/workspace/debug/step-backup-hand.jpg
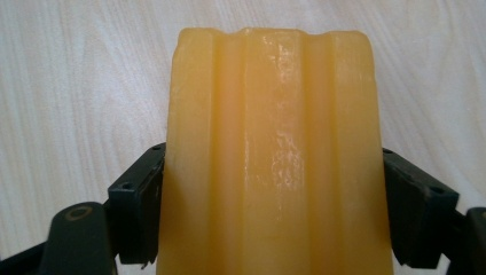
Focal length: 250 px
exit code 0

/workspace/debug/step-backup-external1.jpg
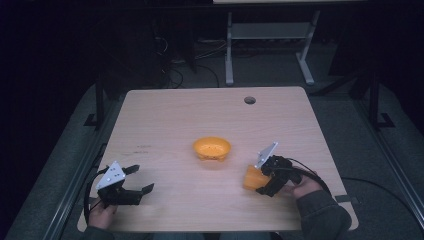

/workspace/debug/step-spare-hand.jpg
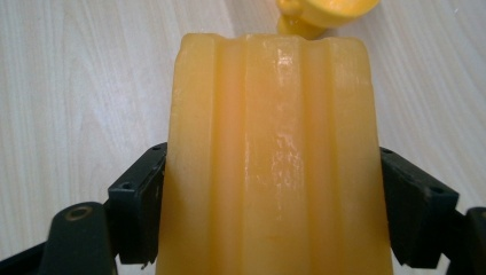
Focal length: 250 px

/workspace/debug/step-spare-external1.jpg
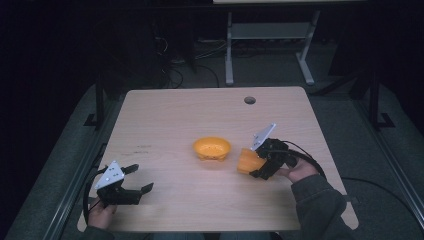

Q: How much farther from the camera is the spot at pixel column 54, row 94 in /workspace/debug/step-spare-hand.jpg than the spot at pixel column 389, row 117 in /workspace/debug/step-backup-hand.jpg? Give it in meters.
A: 0.048
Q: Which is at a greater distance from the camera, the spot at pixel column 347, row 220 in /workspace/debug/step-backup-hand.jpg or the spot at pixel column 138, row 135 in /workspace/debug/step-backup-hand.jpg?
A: spot at pixel column 138, row 135 in /workspace/debug/step-backup-hand.jpg
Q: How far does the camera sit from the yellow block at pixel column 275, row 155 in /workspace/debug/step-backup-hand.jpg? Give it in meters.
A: 0.075
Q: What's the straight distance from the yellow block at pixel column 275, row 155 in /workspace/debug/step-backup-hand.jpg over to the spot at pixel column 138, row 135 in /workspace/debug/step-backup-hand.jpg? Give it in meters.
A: 0.085
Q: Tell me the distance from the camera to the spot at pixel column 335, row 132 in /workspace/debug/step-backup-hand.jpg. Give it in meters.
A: 0.077
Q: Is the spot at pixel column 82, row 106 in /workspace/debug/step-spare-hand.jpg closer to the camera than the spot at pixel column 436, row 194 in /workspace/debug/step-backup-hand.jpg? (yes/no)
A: no
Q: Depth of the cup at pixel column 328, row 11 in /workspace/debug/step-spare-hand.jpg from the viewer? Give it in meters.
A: 0.137
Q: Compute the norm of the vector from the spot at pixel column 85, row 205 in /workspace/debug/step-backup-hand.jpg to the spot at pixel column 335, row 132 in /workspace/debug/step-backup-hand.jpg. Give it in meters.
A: 0.073
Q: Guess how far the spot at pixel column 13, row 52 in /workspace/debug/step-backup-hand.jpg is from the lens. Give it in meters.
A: 0.135
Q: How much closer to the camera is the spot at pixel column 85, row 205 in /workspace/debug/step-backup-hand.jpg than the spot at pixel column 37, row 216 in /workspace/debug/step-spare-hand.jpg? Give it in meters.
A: 0.098
